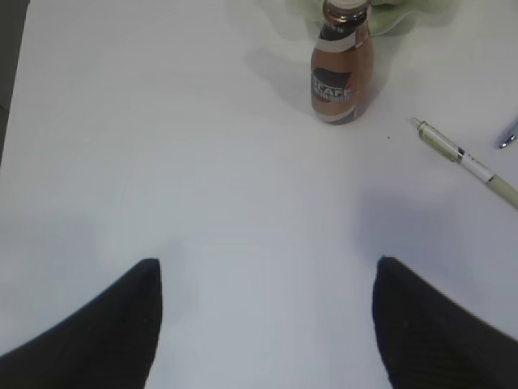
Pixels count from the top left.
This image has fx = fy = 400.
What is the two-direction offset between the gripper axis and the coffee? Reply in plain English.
6.8 cm right and 3.9 cm up in the gripper's own frame.
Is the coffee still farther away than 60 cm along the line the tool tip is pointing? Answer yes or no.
No.
